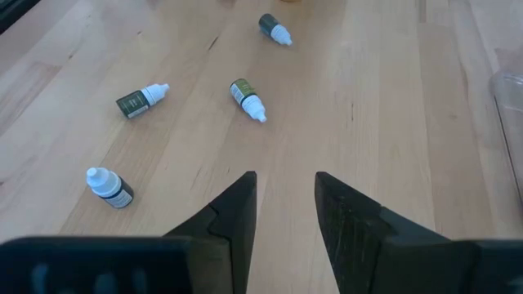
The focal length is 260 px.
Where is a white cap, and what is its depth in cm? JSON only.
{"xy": [155, 91], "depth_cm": 24.4}
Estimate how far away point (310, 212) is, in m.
0.209
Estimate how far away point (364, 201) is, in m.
0.080
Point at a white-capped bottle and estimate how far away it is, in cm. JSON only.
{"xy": [242, 91], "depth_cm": 24.6}
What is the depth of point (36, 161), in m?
0.218
